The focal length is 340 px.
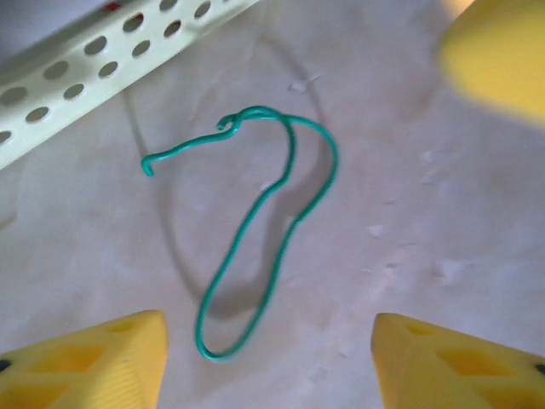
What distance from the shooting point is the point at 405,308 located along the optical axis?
0.157 meters

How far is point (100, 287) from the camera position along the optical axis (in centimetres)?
13.6

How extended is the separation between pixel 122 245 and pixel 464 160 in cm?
17.0

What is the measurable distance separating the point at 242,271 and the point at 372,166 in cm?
8.0

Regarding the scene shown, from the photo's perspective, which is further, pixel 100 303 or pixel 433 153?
pixel 433 153

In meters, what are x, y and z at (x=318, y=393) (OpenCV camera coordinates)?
(0.022, 0.081, 0.146)

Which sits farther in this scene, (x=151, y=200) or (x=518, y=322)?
(x=518, y=322)

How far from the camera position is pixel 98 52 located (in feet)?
0.374

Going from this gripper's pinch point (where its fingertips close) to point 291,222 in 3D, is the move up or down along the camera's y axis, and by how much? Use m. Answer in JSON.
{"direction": "up", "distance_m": 0.027}

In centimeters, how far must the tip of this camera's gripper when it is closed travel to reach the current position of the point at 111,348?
4.1

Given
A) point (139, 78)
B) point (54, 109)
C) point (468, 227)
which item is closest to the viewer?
point (54, 109)

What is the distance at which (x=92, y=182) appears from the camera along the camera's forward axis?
0.459ft

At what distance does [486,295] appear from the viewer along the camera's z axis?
0.540 ft

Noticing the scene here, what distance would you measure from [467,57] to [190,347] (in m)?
0.135

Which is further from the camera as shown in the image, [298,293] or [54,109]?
[298,293]

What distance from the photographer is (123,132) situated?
5.68 inches

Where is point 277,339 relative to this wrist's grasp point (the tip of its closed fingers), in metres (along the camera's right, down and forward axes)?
(0.004, 0.023, 0.052)

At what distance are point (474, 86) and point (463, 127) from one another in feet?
0.399

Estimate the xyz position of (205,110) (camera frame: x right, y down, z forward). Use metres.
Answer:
(-0.028, -0.044, 0.152)

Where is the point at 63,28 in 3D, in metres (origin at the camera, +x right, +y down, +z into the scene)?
(-0.087, -0.076, 0.141)

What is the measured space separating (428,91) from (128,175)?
15.4 centimetres

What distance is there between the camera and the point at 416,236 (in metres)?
0.162

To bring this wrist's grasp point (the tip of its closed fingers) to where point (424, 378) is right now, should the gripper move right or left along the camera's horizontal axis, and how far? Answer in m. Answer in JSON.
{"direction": "right", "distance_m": 0.030}

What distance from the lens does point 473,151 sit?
0.568ft

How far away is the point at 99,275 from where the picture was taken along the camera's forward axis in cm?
13.6

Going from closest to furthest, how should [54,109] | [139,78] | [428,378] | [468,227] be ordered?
[428,378] → [54,109] → [139,78] → [468,227]

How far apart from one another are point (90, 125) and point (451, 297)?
184 mm
